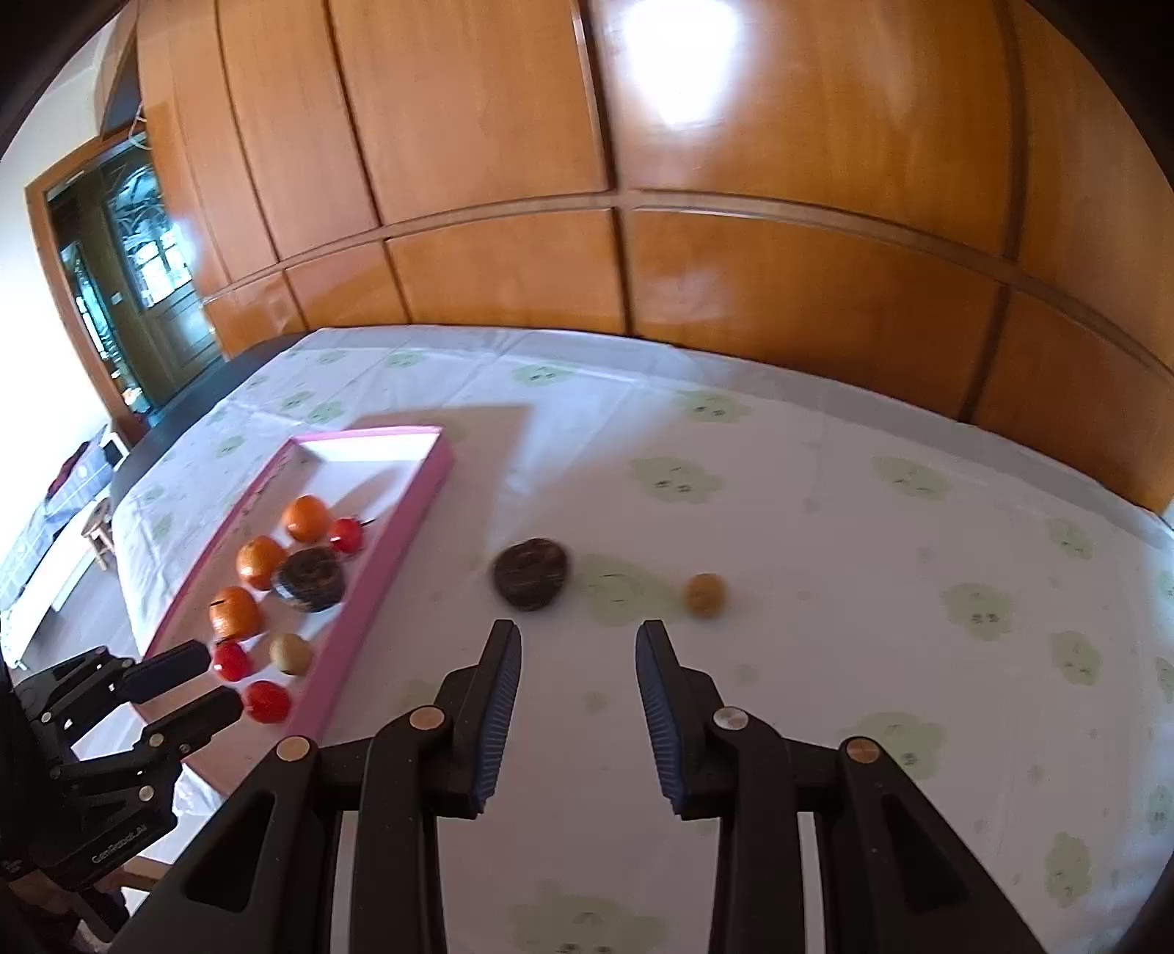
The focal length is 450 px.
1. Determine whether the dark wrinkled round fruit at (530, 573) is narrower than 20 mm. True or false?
False
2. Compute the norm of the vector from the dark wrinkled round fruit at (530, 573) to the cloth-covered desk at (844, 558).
Roughly 191 mm.
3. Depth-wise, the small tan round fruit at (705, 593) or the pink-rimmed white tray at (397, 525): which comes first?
The small tan round fruit is the nearer one.
